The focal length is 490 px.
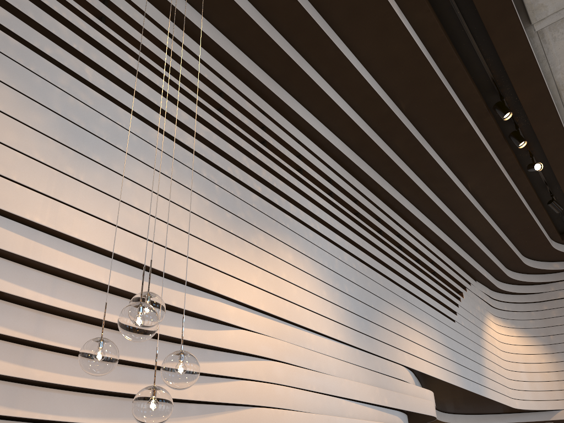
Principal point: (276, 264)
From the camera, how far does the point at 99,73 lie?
323 cm

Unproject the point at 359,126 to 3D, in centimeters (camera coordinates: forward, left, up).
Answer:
(563, -96, 160)

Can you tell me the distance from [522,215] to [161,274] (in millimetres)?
7207

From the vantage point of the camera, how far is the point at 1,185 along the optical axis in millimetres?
2409

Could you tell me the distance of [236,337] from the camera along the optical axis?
3536 millimetres

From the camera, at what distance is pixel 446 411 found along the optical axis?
9107mm

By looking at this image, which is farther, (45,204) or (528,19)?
(528,19)

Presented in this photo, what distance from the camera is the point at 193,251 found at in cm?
336

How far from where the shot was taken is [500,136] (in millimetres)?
6673

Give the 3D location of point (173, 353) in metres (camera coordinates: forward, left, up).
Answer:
(2.08, 0.44, -0.39)

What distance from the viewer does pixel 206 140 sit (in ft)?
12.7

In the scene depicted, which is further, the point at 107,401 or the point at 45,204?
the point at 107,401

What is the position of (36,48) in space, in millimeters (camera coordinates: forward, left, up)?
(2829, 1400, 1254)

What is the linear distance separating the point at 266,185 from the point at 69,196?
6.84 feet

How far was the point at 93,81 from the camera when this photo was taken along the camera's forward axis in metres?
3.08

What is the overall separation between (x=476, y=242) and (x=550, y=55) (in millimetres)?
3475

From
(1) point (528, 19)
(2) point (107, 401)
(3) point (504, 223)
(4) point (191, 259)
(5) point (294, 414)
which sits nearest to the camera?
(2) point (107, 401)

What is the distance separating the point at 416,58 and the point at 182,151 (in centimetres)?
307

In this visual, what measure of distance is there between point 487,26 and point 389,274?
289 centimetres

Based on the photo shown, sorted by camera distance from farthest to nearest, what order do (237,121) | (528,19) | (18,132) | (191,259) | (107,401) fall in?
(528,19)
(237,121)
(191,259)
(107,401)
(18,132)

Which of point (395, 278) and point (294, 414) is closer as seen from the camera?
point (294, 414)

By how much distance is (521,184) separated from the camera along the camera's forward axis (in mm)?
7750

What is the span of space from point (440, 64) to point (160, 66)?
134 inches
